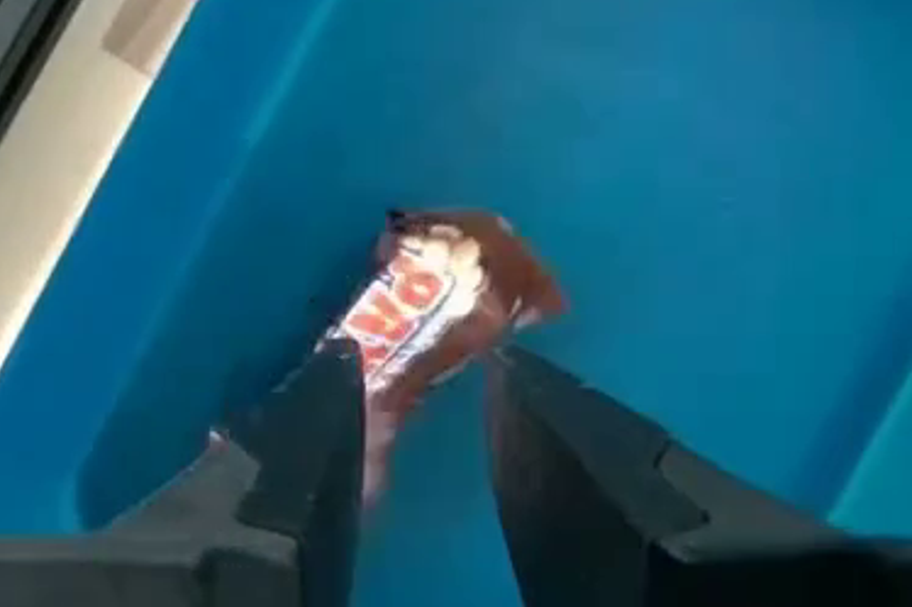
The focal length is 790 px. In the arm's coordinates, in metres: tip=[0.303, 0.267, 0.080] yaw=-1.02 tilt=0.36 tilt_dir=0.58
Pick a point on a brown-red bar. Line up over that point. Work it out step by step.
Brown-red bar: at (425, 305)
Going straight down, the gripper lands at: (407, 331)
Offset right in the picture ≈ 0.005 m
Offset up in the picture ≈ 0.005 m
Picture right, in the arm's axes = (cos(yaw), sin(yaw)) = (cos(-1.02), sin(-1.02)) = (0.523, -0.852)
Picture up, in the arm's axes = (-sin(yaw), cos(yaw)) = (0.852, 0.523)
Move = offset right × picture right + offset up × picture up = 0.005 × (0.523, -0.852) + 0.005 × (0.852, 0.523) = (0.007, -0.002) m
Target = tip + move = (0.303, 0.267) + (0.007, -0.002) = (0.310, 0.265) m
Length of the move = √(0.007² + (-0.002)²) = 0.007 m
Lined up to begin with (within 0.02 m)? 0.007 < 0.02, so yes
